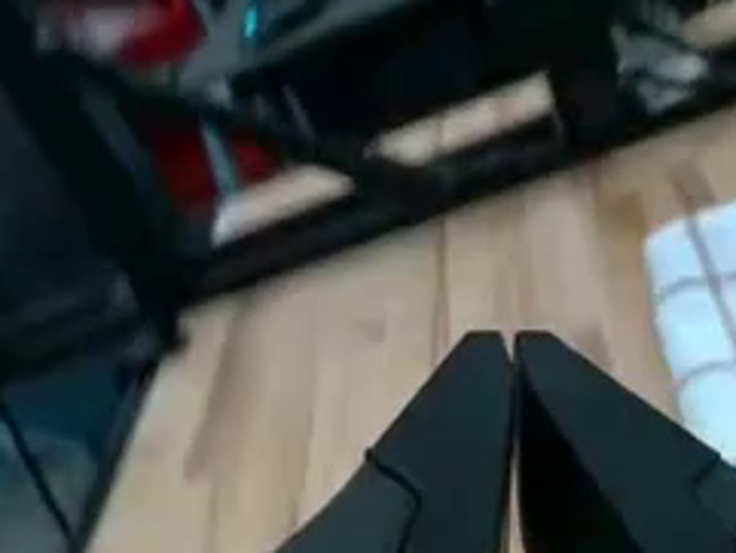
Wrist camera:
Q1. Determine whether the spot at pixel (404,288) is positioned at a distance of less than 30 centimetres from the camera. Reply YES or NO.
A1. NO.

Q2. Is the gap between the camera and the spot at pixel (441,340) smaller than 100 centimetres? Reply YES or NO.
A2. YES.

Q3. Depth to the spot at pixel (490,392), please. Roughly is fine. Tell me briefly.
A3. Around 9 centimetres.

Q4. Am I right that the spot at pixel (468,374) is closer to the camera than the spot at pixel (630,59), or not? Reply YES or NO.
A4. YES.

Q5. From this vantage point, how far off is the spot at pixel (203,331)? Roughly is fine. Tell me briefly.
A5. Depth: 77 centimetres.

